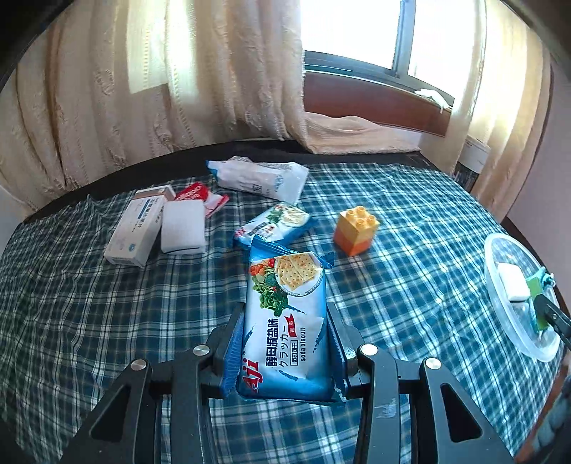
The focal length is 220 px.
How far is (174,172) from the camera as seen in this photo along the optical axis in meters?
0.34

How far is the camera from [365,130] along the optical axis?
0.42 m

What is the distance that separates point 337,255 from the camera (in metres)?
0.23

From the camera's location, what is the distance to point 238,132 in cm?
37.3

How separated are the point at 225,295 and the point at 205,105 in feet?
1.03

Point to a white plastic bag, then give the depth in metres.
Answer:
(261,177), 0.272 metres

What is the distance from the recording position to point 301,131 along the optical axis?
35.2 centimetres

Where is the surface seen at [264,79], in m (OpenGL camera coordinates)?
(-0.033, 0.252, -0.250)

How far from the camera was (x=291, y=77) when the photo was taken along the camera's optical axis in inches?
10.73

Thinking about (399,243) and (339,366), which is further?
(399,243)

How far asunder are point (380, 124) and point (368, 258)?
1.486ft

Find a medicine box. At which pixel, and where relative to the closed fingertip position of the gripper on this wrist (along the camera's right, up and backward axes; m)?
(137, 228), offset (-0.163, 0.059, -0.070)

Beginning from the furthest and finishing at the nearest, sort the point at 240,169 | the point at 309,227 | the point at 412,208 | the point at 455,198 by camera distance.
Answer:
the point at 455,198, the point at 412,208, the point at 240,169, the point at 309,227

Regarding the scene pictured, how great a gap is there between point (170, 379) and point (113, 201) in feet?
1.21

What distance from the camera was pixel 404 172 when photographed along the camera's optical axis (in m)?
0.40

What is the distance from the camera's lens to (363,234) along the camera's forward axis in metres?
0.21

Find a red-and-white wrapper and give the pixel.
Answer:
[203,195]

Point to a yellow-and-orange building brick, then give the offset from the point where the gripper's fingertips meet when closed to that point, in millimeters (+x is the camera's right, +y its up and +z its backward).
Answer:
(357, 230), offset (69, 54, -75)

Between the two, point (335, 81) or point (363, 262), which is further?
point (335, 81)

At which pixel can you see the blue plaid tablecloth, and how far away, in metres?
[107,321], 0.157 metres

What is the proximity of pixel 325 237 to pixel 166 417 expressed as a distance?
0.24 metres

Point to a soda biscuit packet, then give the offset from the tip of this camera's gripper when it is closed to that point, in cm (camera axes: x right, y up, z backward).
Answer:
(286, 321), offset (0.0, 0.0, 2.7)

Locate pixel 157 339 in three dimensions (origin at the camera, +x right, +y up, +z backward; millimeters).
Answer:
(-112, -77, -155)
